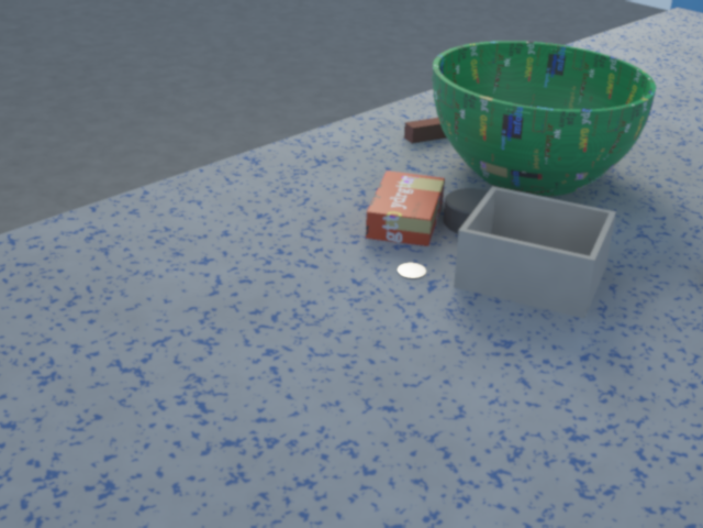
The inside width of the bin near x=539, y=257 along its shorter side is 8.0 cm.
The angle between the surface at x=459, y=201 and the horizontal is 0°.
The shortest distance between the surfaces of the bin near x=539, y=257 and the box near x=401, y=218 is 4.0 cm.
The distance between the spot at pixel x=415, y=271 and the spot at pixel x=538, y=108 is 17.9 cm.
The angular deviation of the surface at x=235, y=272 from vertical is 90°.
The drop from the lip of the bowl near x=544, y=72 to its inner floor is 9.8 cm.
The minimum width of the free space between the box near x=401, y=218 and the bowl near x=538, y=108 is 3.4 cm.
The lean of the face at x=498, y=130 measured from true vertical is 9°.
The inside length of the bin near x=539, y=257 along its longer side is 9.4 cm.
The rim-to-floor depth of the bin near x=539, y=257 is 4.5 cm.
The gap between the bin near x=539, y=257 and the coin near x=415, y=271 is 2.6 cm.
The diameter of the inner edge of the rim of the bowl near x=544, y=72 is 19.9 cm.
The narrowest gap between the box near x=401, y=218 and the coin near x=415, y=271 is 3.5 cm.
